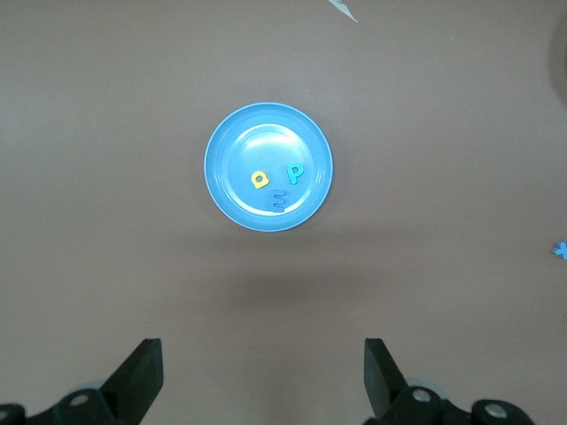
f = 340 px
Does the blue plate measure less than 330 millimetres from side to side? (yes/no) Yes
